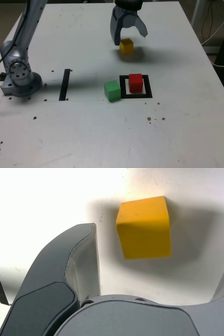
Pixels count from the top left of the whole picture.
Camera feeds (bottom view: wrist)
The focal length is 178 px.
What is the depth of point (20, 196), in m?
0.20
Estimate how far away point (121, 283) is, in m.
0.24
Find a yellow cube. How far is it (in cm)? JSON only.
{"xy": [145, 227], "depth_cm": 13.8}
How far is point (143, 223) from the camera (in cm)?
13.7
